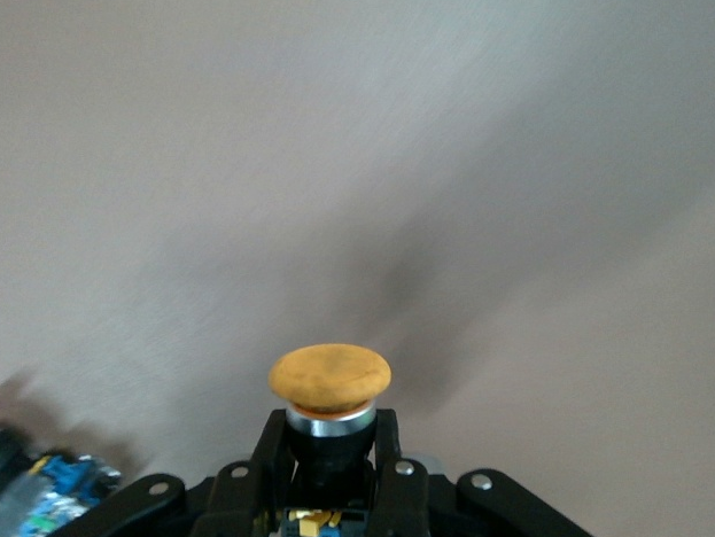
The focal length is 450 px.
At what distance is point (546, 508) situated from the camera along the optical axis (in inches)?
3.84

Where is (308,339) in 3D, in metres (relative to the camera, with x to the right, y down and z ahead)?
(-0.024, 0.034, 0.214)

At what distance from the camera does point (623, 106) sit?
0.638 feet

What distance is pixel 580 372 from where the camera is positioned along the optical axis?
0.219m

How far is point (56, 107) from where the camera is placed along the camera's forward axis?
0.192m

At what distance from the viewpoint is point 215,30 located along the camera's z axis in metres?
0.187

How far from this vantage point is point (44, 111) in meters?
0.193

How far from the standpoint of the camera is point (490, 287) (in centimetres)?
21.0

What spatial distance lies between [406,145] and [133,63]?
12.2cm

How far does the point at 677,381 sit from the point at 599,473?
6.2 cm

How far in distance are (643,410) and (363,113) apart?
0.204 metres

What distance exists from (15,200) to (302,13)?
0.152 meters

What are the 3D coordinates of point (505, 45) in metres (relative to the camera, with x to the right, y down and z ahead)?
(0.064, -0.096, 0.189)

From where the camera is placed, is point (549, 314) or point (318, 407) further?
point (549, 314)

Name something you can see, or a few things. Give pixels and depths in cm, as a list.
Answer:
- orange-yellow cap (332, 376): 13.1 cm

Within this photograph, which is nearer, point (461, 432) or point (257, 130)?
point (257, 130)

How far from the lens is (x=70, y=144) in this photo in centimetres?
19.6
